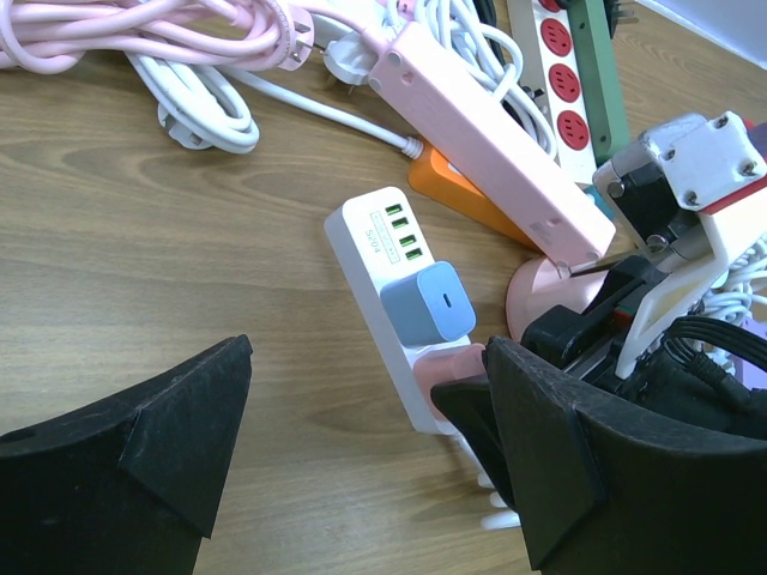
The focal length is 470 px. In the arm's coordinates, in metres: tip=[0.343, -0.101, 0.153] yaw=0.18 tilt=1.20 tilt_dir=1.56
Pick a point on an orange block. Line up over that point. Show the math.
Orange block: pixel (461, 198)
Spot straight below the gripper: (266, 380)
Gap right in the image ≈ 0.127 m
Gap up in the image ≈ 0.135 m
Image right, in the arm's axes = (cos(yaw), sin(yaw)) = (cos(0.18), sin(0.18)) = (0.984, 0.179)
Image up, in the arm's axes = (-sin(yaw), cos(yaw)) = (-0.179, 0.984)
Move = gap right * image right + gap up * image up = 0.127 * (0.984, 0.179) + 0.135 * (-0.179, 0.984) = (0.101, 0.156) m
Goal = tip + move = (0.343, -0.101) + (0.101, 0.156) = (0.444, 0.055) m
Length of the move = sqrt(0.101^2 + 0.156^2) = 0.186 m
Lined up before moving (within 0.02 m)? 0.186 >= 0.02, so no
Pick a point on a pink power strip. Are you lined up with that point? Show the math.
Pink power strip: pixel (479, 120)
Spot straight below the gripper: (266, 380)
Gap right in the image ≈ 0.101 m
Gap up in the image ≈ 0.155 m
Image right, in the arm's axes = (cos(yaw), sin(yaw)) = (cos(0.18), sin(0.18)) = (0.984, 0.179)
Image up, in the arm's axes = (-sin(yaw), cos(yaw)) = (-0.179, 0.984)
Move = gap right * image right + gap up * image up = 0.101 * (0.984, 0.179) + 0.155 * (-0.179, 0.984) = (0.072, 0.171) m
Goal = tip + move = (0.343, -0.101) + (0.072, 0.171) = (0.415, 0.070) m
Length of the move = sqrt(0.072^2 + 0.171^2) = 0.186 m
Lined up (within 0.02 m)? 0.186 >= 0.02, so no
